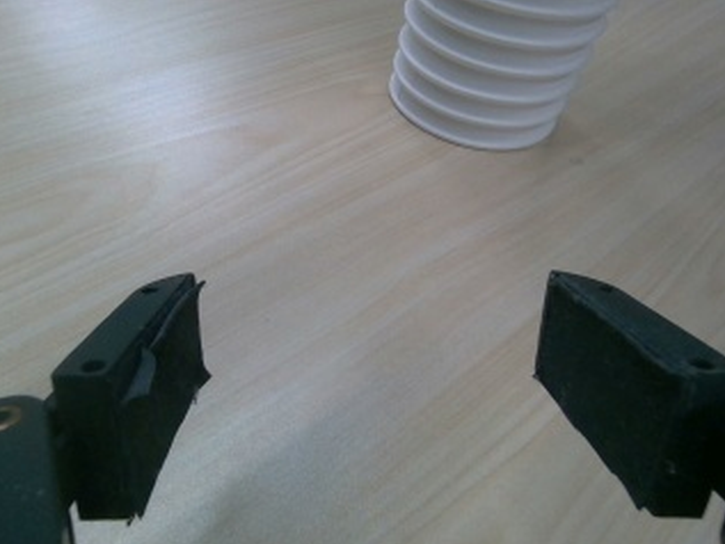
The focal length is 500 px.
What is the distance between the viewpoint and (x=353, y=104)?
0.817 ft

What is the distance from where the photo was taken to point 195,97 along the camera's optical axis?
9.19 inches

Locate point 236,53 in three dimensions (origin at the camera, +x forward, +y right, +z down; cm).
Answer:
(26.4, -6.9, -11.9)

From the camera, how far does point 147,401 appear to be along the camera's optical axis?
6.8cm

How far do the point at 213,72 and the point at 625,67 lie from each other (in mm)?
248

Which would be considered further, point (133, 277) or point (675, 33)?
point (675, 33)

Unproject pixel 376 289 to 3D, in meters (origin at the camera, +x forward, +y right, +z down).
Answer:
(0.177, 0.005, 0.006)

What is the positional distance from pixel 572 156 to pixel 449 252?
0.099 meters

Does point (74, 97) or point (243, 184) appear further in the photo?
point (74, 97)

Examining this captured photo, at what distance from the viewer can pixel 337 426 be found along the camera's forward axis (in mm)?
143

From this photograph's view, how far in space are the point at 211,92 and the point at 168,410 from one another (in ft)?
0.651

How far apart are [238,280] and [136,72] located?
0.474ft

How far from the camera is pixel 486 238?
202 millimetres

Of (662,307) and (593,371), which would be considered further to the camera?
(662,307)

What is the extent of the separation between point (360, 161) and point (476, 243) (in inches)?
2.50

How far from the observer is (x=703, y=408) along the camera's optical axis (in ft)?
0.222

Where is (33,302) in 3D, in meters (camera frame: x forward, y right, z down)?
(0.151, -0.107, 0.010)

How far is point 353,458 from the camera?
0.454 feet

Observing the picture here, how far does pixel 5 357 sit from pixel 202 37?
0.678ft

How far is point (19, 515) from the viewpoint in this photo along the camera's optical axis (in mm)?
46

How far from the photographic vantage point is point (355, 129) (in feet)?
0.775

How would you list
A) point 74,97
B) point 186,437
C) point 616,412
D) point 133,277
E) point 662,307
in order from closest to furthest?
point 616,412
point 186,437
point 133,277
point 662,307
point 74,97

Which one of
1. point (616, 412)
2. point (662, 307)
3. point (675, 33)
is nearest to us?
point (616, 412)
